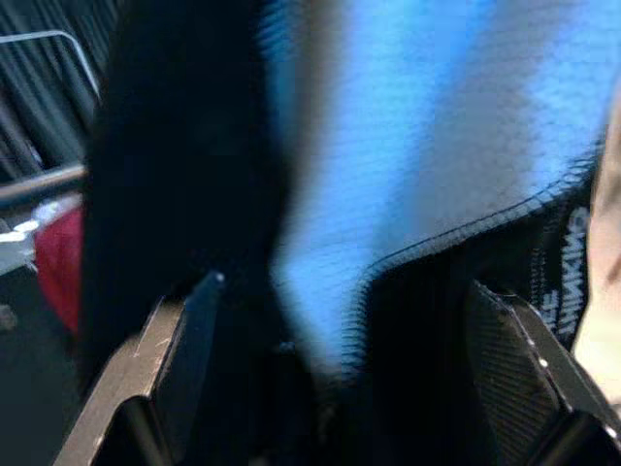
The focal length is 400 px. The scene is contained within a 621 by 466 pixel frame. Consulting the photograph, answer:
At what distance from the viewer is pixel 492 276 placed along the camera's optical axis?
0.099 meters

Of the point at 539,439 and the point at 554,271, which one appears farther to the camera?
the point at 554,271

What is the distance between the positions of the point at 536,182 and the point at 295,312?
0.065 meters

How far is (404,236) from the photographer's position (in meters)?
0.097

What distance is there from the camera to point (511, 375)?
0.078 metres

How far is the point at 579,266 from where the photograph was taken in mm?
111

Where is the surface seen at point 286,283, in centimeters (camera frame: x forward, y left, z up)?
(9.9, 0.7, -1.3)

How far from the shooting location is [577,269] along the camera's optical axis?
11.1 cm

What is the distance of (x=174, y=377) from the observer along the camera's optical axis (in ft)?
0.234

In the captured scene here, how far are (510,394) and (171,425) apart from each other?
0.065 metres

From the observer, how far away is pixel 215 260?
10.2 cm

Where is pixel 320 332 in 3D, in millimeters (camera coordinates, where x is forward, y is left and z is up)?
(101, -2, -26)

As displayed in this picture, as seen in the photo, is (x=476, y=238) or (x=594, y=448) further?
(x=476, y=238)

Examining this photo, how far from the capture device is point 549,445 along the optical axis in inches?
2.70

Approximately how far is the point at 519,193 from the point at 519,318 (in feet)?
0.097

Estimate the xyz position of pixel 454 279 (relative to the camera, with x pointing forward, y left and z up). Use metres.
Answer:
(0.099, -0.035, -0.012)

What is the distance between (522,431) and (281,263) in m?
0.061

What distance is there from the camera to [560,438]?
0.065 meters

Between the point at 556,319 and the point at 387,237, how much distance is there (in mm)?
64
